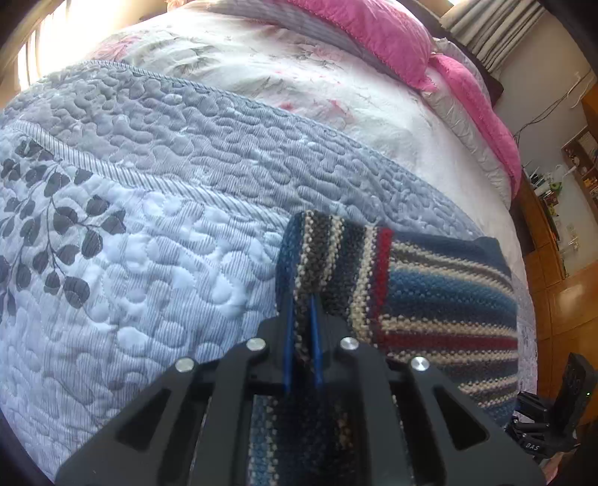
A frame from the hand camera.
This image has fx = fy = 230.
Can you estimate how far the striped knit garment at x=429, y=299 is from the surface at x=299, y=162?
The segment joining the surface at x=299, y=162 and the striped knit garment at x=429, y=299 has a length of 17 cm.
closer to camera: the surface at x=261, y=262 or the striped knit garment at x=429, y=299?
Of the surface at x=261, y=262 and the striped knit garment at x=429, y=299, the lower depth value goes to the striped knit garment at x=429, y=299.
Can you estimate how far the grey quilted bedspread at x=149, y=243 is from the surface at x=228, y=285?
Measured point to point, the surface at x=228, y=285 and the grey quilted bedspread at x=149, y=243 are 6 cm apart.
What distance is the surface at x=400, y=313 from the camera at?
By my estimate, the surface at x=400, y=313 is 12 cm from the camera.
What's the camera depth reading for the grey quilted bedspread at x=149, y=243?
The distance from the camera to the grey quilted bedspread at x=149, y=243 is 13 cm.
